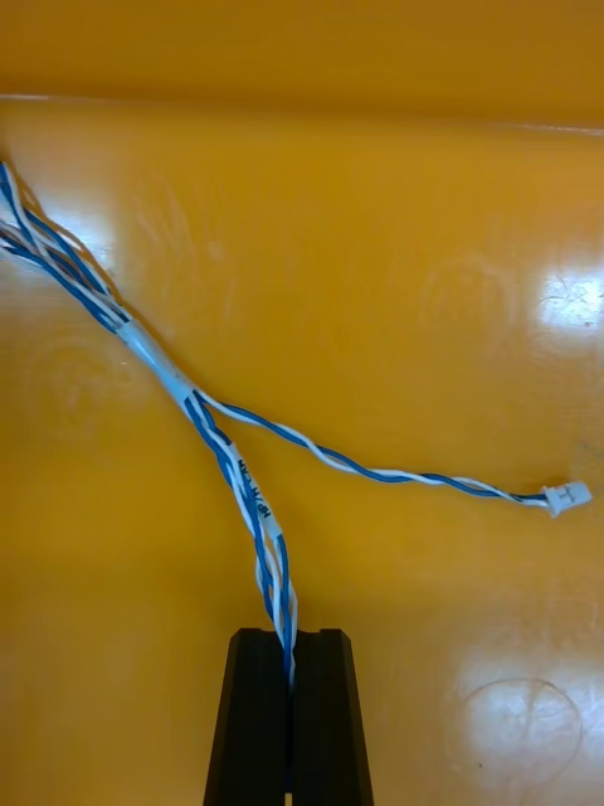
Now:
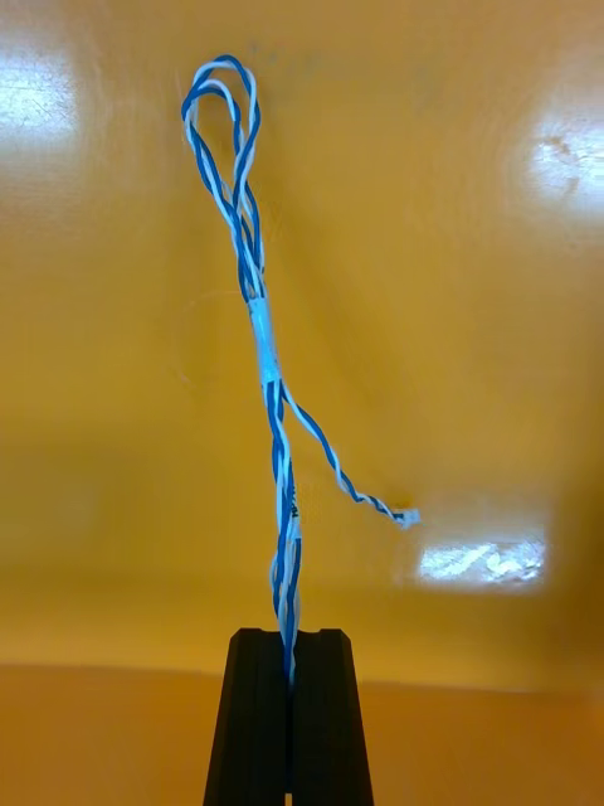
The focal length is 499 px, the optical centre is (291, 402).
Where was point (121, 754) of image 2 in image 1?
out of view
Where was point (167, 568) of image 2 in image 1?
out of view
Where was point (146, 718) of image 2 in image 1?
out of view
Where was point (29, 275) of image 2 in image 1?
hidden
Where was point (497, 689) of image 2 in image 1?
out of view
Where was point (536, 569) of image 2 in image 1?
out of view
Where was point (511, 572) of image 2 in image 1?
out of view
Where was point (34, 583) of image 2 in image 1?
out of view
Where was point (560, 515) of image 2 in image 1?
out of view
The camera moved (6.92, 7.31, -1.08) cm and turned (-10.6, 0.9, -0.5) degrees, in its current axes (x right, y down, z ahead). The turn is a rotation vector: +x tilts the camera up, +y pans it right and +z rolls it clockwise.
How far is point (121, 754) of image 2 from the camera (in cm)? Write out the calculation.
Same point in image 1: out of view, so can't triangulate
Depth by eye: about 16.7 cm
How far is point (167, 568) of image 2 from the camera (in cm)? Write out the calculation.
Same point in image 1: out of view, so can't triangulate
Depth by eye: about 17.4 cm
